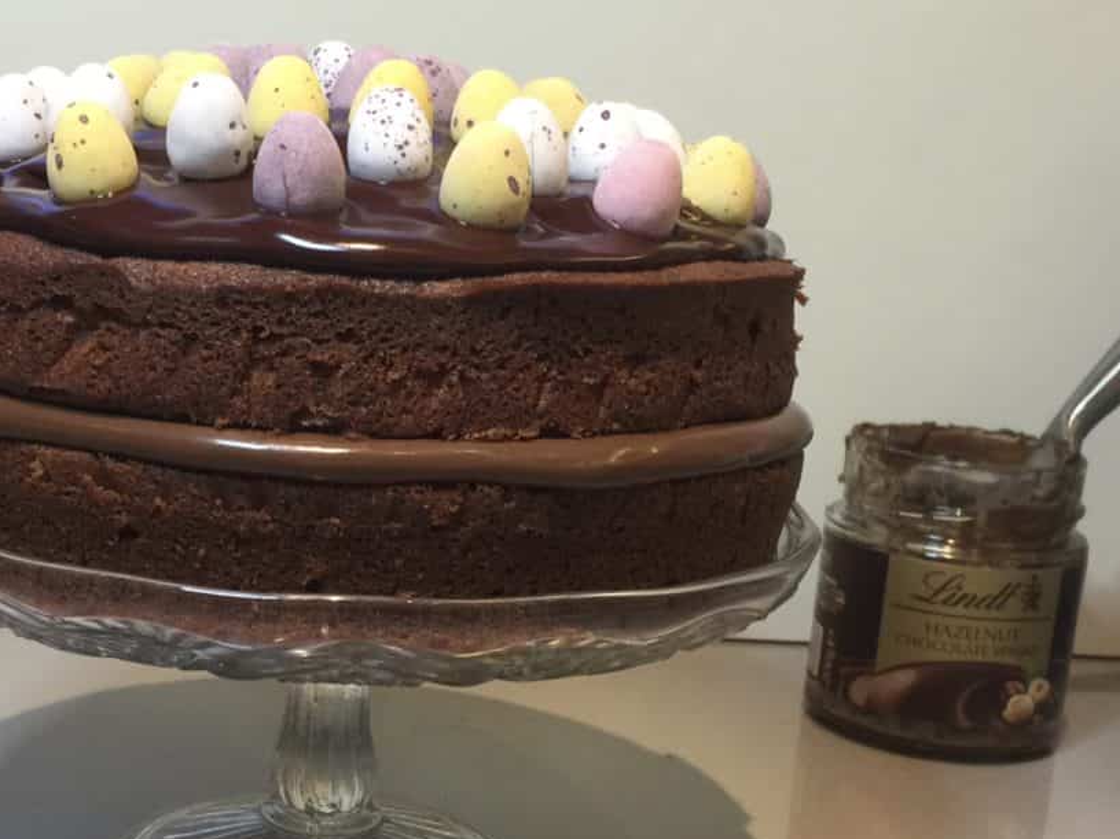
larger camera distance the glass jar at [950, 592] or the chocolate cake = The glass jar
the glass jar at [950, 592] grip opening = 2.8 inches
